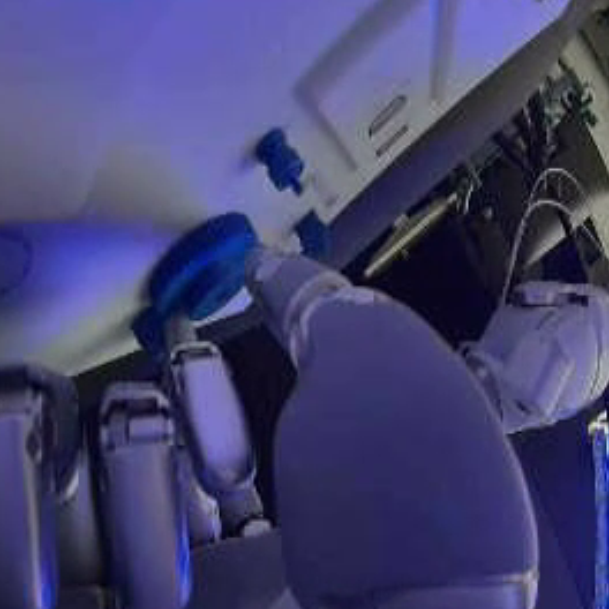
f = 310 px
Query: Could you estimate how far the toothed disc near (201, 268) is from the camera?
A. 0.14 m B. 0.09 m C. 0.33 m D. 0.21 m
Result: A
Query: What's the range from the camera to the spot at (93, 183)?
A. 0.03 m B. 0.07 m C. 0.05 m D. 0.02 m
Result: B
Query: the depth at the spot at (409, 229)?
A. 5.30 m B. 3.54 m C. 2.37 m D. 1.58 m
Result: D
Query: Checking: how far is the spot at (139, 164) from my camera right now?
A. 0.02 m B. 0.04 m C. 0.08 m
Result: C
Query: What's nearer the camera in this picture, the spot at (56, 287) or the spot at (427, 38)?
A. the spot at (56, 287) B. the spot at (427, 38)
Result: A
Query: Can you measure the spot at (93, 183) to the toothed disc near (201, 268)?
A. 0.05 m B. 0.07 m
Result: B
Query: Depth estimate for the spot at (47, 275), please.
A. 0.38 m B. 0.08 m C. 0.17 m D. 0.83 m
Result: B
